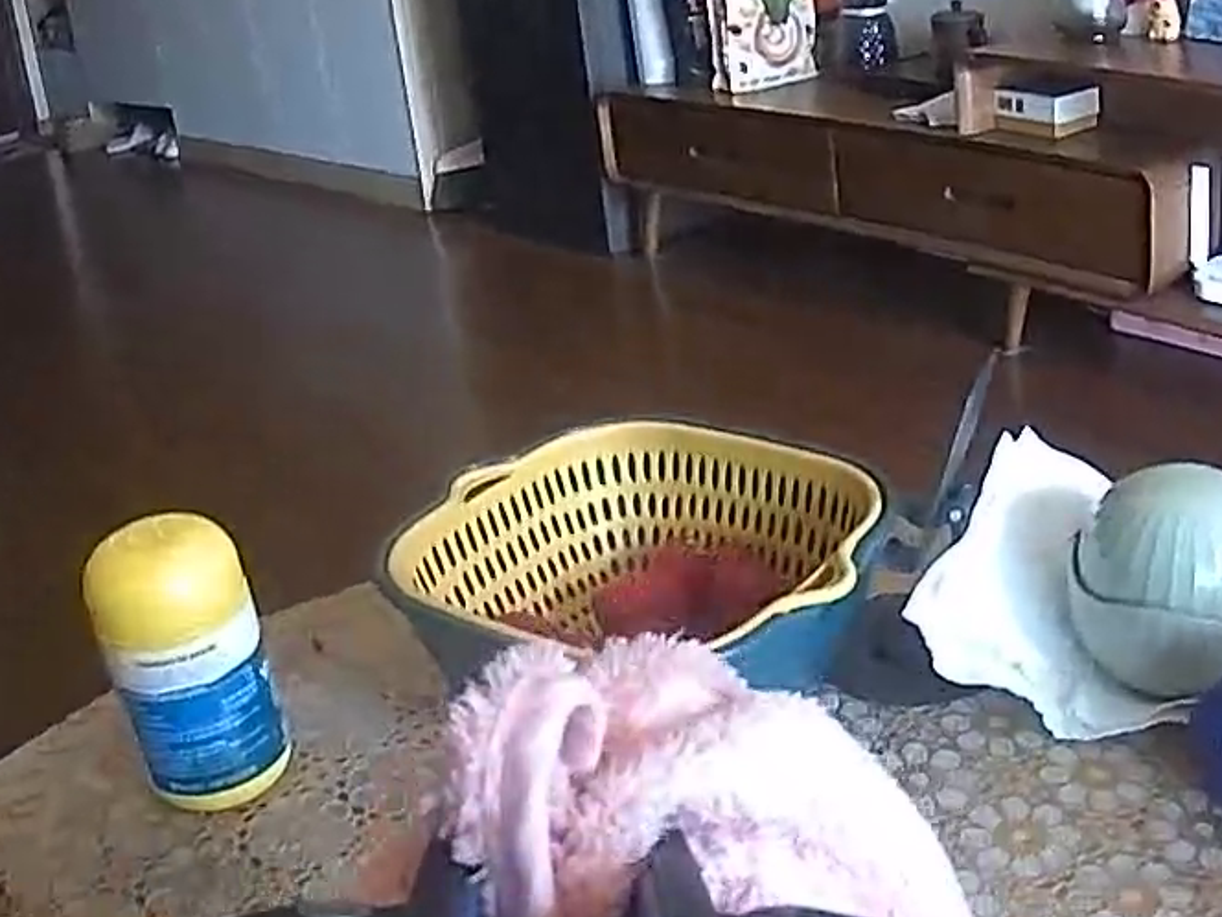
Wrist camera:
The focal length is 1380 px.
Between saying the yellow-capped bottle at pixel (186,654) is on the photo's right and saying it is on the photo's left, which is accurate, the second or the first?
The second
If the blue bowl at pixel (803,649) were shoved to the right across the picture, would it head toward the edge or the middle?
The edge
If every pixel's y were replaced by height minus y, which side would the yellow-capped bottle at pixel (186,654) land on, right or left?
Left
